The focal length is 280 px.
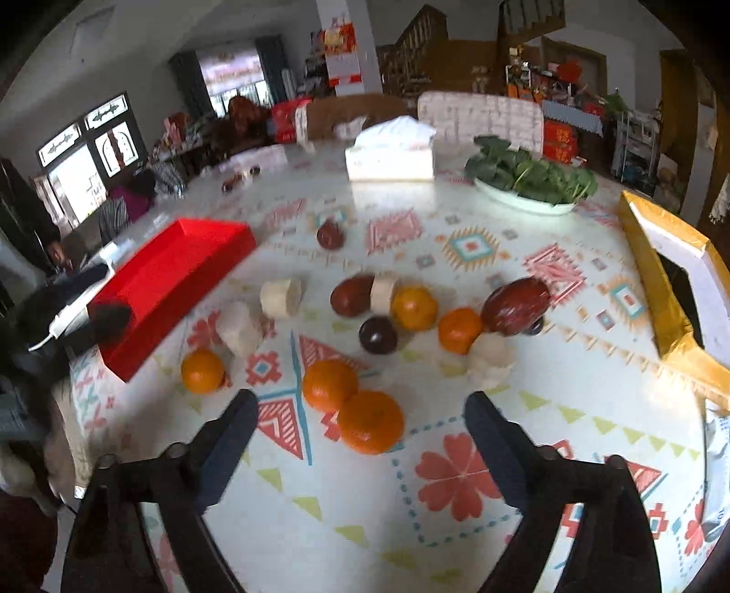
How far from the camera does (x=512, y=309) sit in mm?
150

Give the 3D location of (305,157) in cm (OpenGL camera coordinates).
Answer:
(-13.6, 39.1, -61.0)

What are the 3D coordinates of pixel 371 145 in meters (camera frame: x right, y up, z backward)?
(0.018, 0.272, -0.392)

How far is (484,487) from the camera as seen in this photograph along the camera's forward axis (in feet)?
0.405

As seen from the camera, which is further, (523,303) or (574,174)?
(574,174)

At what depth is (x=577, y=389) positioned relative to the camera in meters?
0.146

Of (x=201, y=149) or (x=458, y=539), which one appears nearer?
(x=458, y=539)

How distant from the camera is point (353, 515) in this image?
0.413ft

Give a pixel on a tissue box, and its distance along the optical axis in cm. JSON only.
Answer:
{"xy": [389, 155], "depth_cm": 37.5}

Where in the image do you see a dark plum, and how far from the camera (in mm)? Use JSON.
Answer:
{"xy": [378, 335], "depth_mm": 184}

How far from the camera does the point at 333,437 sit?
16.1 cm

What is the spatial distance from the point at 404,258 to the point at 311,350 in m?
0.128

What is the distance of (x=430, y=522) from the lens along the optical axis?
117 millimetres

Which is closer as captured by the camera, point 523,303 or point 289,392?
point 523,303

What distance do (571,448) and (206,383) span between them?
0.838ft

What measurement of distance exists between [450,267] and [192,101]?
604.4 centimetres

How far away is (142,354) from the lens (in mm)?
225

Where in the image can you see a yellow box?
(656, 283)

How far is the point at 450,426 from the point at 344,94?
9.405ft

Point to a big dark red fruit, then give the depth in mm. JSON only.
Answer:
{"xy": [515, 306], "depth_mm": 149}

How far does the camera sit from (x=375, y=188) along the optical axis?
1.303 ft

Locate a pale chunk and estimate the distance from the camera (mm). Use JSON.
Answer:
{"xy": [237, 328], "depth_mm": 198}
